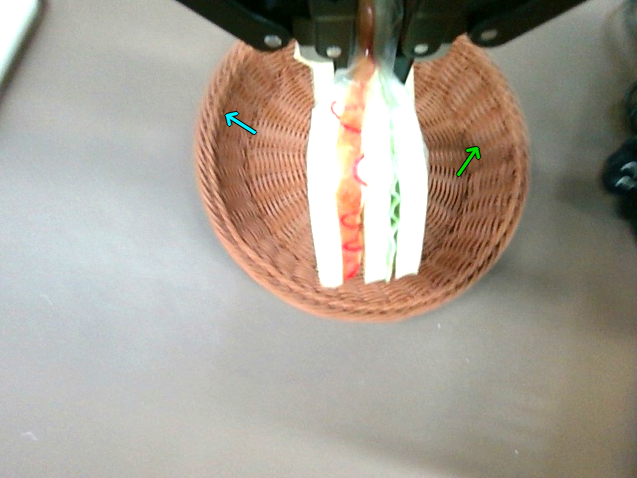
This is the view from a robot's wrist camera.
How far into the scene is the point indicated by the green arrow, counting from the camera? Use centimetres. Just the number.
37.3
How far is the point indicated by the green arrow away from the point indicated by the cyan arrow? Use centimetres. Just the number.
23.7
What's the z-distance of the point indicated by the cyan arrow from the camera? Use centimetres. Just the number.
34.0
